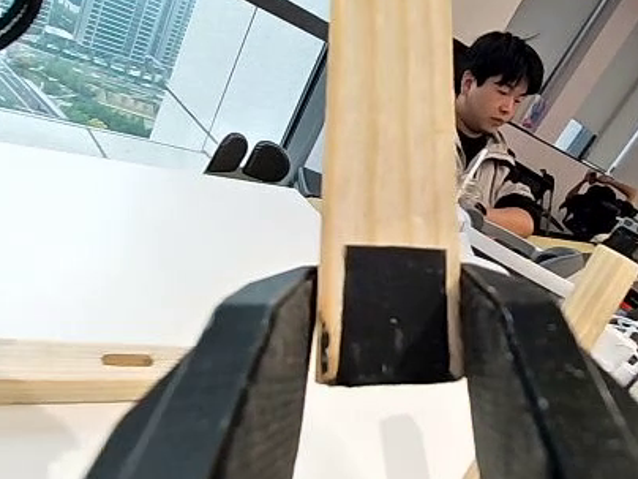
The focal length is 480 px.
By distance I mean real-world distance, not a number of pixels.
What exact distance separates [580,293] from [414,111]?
0.210 metres

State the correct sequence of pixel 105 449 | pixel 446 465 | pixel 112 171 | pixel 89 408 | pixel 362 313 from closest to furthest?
pixel 105 449
pixel 362 313
pixel 89 408
pixel 446 465
pixel 112 171

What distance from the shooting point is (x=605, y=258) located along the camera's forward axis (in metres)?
0.254

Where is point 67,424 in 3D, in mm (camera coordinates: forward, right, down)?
(298, -143, 107)

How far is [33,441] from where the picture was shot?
0.282m

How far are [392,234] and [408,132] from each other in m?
0.025

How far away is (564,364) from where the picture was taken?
59 millimetres

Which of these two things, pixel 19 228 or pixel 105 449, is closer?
pixel 105 449

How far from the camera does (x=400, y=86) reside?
10.9 cm

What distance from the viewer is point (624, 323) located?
1.985 ft

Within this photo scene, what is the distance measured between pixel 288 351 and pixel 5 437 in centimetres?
27.1

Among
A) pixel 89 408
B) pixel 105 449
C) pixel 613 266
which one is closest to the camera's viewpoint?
pixel 105 449

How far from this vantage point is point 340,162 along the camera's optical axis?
4.11 inches

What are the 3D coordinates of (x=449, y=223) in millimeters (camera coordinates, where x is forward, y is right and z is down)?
(99, 28, -3)

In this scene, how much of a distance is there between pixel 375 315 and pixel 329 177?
0.032 meters

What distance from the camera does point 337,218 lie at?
0.328 ft

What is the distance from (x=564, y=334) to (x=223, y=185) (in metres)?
0.649

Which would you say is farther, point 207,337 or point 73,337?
point 73,337

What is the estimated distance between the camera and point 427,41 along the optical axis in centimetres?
11.2

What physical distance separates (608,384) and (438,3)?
0.096m

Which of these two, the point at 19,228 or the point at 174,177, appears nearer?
the point at 19,228

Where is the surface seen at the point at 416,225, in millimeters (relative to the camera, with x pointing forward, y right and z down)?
(98, 20, -3)

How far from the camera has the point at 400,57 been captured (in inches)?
4.37
